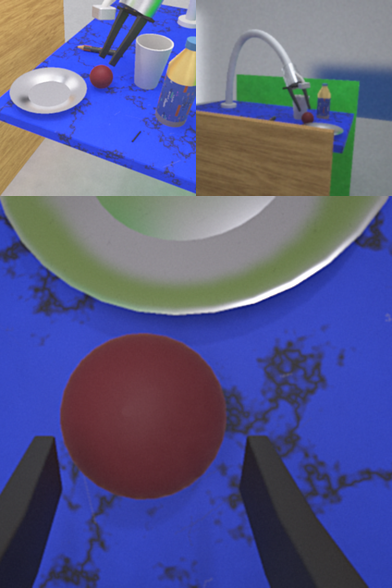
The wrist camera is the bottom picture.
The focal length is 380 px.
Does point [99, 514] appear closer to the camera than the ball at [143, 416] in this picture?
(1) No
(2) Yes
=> 1
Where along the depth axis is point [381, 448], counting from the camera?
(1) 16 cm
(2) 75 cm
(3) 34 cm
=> 1
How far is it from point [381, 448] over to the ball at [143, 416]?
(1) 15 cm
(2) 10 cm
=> 2
